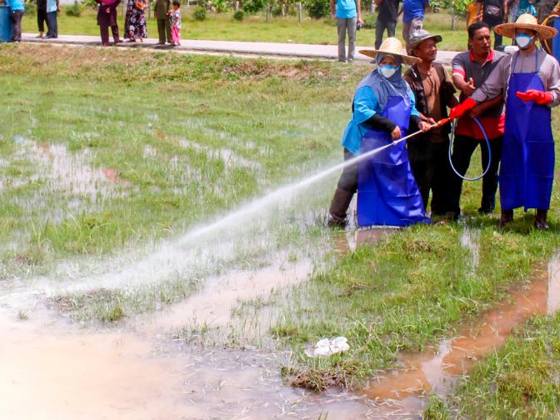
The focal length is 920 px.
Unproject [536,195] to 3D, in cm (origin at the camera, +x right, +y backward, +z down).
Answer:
(222, -808, -13)

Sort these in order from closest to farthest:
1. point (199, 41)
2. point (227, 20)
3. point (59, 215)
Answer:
point (59, 215), point (199, 41), point (227, 20)

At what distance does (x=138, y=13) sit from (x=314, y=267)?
15889 mm

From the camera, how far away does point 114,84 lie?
736 inches

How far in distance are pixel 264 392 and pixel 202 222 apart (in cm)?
348

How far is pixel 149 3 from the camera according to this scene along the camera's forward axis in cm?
4119

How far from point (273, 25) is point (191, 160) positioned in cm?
2435

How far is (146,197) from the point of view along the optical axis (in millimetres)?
9327

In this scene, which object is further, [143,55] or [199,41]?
[199,41]

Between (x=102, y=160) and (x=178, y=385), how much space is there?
633cm

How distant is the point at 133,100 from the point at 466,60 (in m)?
9.02

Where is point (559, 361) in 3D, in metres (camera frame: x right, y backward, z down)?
(1.64, -5.49, 0.89)

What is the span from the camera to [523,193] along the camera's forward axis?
26.6 feet

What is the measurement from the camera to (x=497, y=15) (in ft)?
52.6

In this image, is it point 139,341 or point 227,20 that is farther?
point 227,20

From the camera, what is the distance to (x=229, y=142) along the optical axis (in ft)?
40.5

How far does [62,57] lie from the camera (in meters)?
21.1

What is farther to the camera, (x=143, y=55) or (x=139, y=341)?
(x=143, y=55)

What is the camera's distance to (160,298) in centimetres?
658

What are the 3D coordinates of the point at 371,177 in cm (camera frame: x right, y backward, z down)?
(81, -816, -28)

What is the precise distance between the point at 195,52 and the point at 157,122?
23.2ft

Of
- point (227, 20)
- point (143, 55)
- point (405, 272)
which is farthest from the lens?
point (227, 20)

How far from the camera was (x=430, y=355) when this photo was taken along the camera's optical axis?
571 cm
